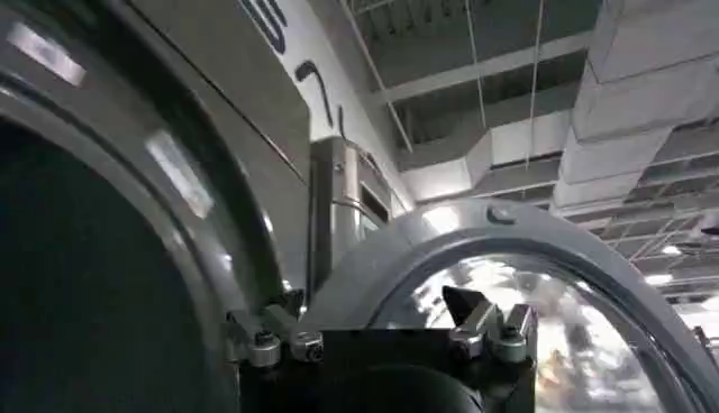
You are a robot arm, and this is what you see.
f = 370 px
[request] Between point (510, 28) and point (64, 138), what's closest to the camera?
[reply] point (64, 138)
[request] From this vantage point, how far off is point (484, 27)? (in meters)
[reply] 4.56
[request] From point (263, 248), how far is point (510, 28)? (in meters)
[reply] 5.00
[request] Could you estimate how far point (206, 28) is from the camera? (in meters)
[reply] 0.35
[request] how far apart point (485, 21) and point (462, 62)
(in meters)
[reply] 0.63
